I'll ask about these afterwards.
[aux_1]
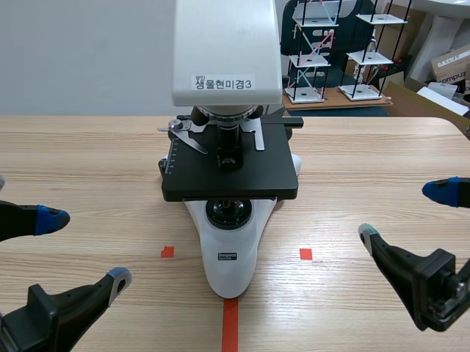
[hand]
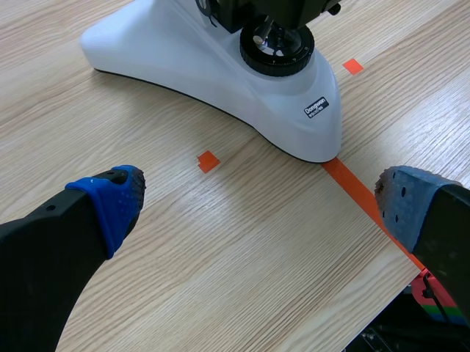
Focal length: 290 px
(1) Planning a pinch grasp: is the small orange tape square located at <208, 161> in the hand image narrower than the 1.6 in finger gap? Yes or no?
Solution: yes
